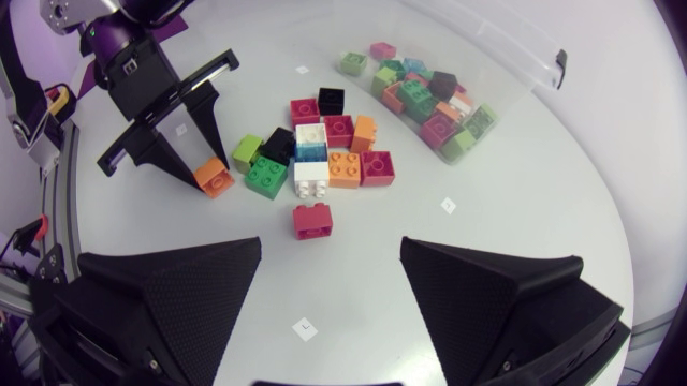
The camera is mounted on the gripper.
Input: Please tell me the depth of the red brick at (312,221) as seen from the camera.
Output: Roughly 20.0 centimetres.
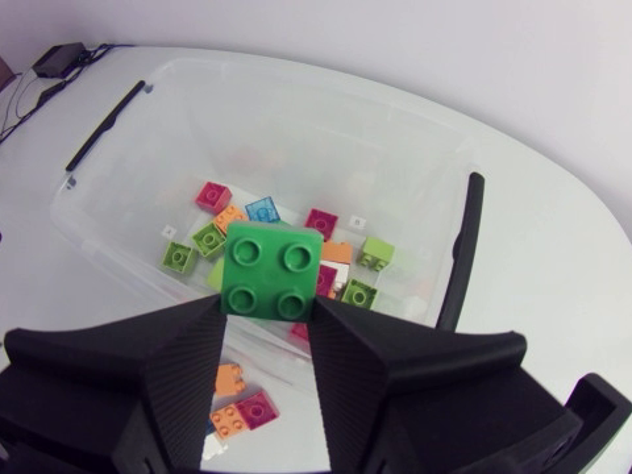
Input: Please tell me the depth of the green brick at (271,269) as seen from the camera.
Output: Roughly 9.1 centimetres.
